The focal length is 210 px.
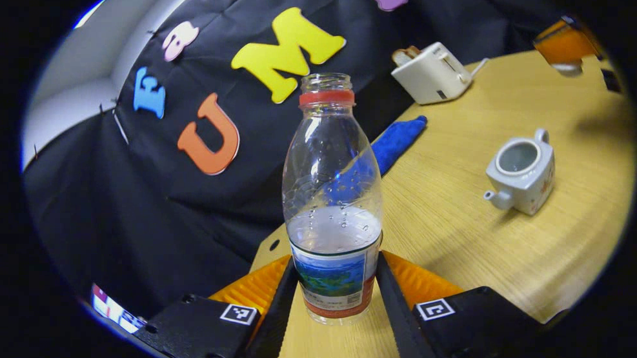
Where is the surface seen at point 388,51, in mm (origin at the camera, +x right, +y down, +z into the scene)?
(211, -458, 501)

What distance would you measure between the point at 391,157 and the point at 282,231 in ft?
1.47

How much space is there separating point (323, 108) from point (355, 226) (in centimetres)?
6.9

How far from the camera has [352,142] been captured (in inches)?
3.87

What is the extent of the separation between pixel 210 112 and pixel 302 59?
14.86 inches

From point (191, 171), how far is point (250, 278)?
29.37 inches

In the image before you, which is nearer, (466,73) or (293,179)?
(293,179)

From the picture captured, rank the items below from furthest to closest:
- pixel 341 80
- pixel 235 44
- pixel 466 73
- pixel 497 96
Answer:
pixel 235 44
pixel 466 73
pixel 497 96
pixel 341 80

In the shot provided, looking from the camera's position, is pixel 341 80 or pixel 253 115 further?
pixel 253 115

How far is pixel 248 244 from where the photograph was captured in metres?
0.77

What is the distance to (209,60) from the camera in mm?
561

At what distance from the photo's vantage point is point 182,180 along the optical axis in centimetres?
69.4

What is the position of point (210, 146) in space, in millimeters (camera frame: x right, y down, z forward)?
(-392, -125, 657)

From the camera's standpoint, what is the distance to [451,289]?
0.246 feet

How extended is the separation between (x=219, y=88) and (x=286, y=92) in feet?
0.86

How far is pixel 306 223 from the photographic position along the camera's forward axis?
10.1 centimetres

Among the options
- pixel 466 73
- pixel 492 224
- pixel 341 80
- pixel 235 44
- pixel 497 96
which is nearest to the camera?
pixel 341 80

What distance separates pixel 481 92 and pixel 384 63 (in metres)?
0.32

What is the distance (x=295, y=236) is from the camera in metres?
0.11

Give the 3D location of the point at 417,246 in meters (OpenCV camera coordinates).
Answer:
(0.116, 0.093, 0.211)

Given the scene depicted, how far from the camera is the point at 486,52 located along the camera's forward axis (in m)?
0.40

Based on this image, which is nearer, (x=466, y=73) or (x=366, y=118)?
(x=466, y=73)

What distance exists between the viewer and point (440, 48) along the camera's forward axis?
312mm
